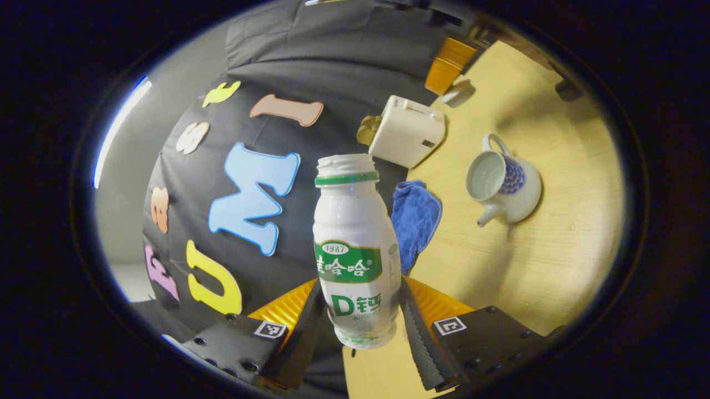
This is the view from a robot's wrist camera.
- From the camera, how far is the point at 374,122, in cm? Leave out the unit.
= 45.8
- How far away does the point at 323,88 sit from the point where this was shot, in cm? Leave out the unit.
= 64.3
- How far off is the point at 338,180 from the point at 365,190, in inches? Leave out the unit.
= 0.6
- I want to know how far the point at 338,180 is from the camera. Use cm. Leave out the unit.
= 9.3
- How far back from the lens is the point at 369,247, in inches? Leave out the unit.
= 3.7
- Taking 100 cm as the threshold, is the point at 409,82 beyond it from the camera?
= no
